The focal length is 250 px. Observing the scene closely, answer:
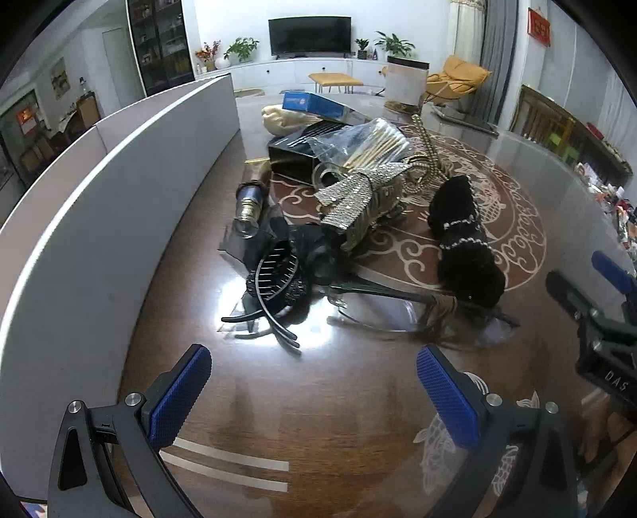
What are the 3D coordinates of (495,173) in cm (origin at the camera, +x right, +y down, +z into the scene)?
(20.3, -11.8, 19.6)

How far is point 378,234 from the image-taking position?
0.157 m

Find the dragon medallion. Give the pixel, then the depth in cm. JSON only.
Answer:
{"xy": [513, 223], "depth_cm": 15.2}

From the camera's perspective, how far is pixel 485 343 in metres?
0.108

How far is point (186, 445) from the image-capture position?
9.4 cm

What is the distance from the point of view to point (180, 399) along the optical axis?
2.70 inches

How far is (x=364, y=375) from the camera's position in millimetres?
110

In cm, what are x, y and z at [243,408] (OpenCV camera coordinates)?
(-3.5, 6.4, 10.5)

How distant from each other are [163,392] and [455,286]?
14.6cm

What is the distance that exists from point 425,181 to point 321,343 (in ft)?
0.518

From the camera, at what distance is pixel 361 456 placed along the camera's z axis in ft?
0.288

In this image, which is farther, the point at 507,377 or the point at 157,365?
the point at 157,365

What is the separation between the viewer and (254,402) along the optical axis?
107 mm

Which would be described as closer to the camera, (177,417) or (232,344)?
(177,417)

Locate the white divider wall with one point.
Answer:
(119,187)

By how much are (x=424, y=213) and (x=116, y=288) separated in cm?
21.7

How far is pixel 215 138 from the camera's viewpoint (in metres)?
0.223

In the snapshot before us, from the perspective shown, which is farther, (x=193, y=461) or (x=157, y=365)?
(x=157, y=365)

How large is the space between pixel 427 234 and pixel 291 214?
0.325 ft
